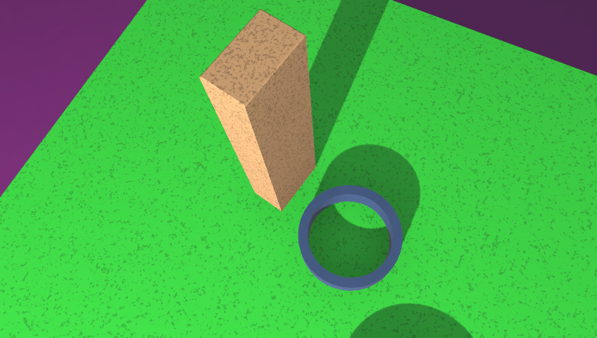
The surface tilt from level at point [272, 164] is 90°.
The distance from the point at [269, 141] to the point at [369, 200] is 15.3 cm.
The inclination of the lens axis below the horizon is 69°.
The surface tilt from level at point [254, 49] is 0°.
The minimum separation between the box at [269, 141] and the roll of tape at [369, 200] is 2.2 cm.
